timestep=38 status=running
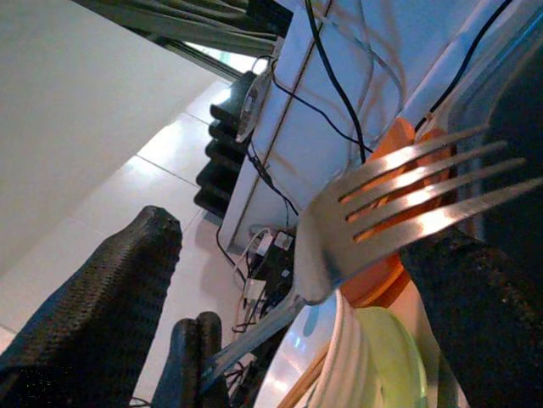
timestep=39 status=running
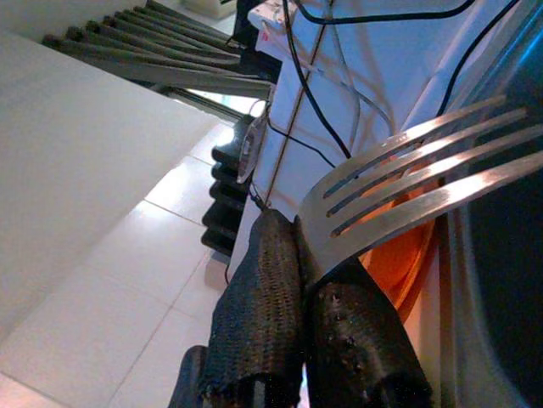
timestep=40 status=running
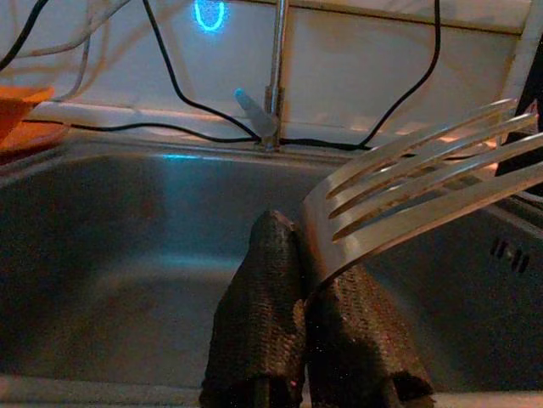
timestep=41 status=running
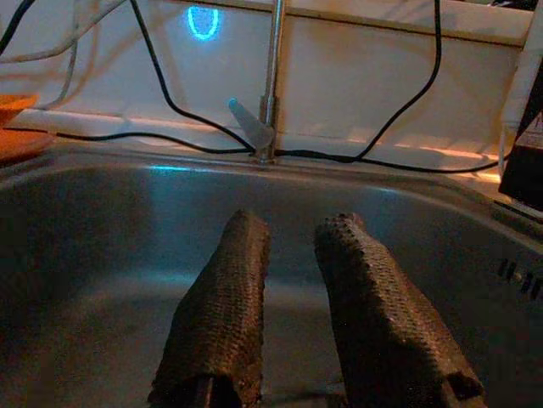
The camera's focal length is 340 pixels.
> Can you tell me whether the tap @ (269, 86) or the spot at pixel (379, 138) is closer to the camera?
the tap @ (269, 86)
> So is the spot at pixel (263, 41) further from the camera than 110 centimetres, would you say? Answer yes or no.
no
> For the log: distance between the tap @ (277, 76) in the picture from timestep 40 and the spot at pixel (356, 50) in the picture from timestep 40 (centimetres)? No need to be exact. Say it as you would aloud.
thirteen centimetres
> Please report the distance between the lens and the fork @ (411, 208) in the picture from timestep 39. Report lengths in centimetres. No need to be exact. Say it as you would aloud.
seven centimetres
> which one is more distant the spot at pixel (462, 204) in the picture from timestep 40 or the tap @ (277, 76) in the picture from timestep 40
the tap @ (277, 76) in the picture from timestep 40
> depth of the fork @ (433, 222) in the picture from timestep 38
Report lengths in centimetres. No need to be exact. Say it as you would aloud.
eight centimetres
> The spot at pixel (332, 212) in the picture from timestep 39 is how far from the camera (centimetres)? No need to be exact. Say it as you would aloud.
eight centimetres
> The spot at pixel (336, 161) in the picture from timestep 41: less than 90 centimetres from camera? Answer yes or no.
yes
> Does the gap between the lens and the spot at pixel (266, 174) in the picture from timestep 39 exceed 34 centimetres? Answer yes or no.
yes
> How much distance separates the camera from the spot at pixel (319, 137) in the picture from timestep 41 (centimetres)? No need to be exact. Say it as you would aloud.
fifty-one centimetres
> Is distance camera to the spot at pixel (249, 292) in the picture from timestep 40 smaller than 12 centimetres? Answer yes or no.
yes
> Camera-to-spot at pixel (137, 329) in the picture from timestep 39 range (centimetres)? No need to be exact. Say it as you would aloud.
eighty-six centimetres
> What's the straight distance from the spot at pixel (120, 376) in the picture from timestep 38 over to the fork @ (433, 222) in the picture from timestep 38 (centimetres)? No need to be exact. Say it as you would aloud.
eight centimetres
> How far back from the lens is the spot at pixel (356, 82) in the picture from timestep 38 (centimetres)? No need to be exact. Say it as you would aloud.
forty-eight centimetres
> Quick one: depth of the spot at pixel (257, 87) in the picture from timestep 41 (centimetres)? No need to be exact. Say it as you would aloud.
forty-seven centimetres
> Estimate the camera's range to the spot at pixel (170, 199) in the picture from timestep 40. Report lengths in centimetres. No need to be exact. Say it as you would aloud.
forty-four centimetres
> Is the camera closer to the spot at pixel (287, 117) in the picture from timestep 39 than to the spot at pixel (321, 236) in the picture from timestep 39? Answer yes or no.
no
